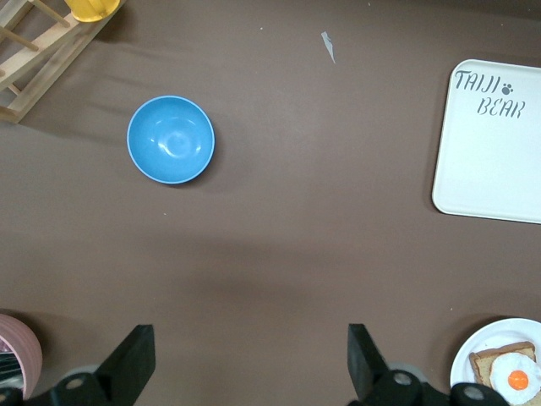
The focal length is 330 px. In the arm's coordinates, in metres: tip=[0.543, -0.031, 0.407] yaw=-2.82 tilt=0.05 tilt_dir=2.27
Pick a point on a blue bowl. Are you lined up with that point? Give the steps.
Blue bowl: at (170, 130)
Spot straight below the gripper: (263, 210)
Offset right in the picture: about -0.149 m
Offset up in the picture: about 0.137 m
Picture right, in the arm's axes = (cos(yaw), sin(yaw)) = (cos(-2.82), sin(-2.82)) = (-0.949, -0.316)
Picture up, in the arm's axes = (-sin(yaw), cos(yaw)) = (0.316, -0.949)
Move = offset right * picture right + offset up * picture up = -0.149 * (-0.949, -0.316) + 0.137 * (0.316, -0.949) = (0.185, -0.083) m
Goal = tip + move = (0.543, -0.031) + (0.185, -0.083) = (0.728, -0.114) m
Length of the move = sqrt(0.185^2 + (-0.083)^2) = 0.203 m
Lined up (within 0.02 m)? 0.203 >= 0.02, so no
